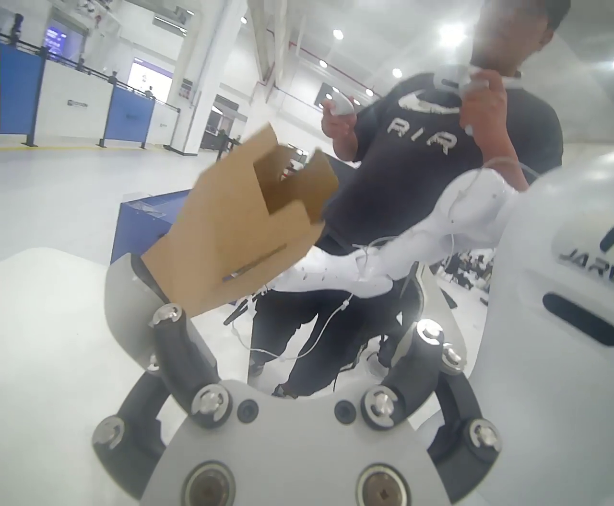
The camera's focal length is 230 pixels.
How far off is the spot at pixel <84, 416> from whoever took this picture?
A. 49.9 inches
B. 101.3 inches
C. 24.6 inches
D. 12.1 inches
D
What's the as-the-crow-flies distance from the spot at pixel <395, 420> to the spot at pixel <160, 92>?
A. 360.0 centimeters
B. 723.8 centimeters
B
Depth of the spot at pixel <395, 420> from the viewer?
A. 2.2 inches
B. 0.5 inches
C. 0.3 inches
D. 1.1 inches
A
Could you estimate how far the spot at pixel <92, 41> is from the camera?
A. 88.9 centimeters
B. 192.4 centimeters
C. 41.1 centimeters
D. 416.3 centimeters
D
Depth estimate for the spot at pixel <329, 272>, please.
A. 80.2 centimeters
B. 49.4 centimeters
B
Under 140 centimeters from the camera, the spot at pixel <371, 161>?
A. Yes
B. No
A
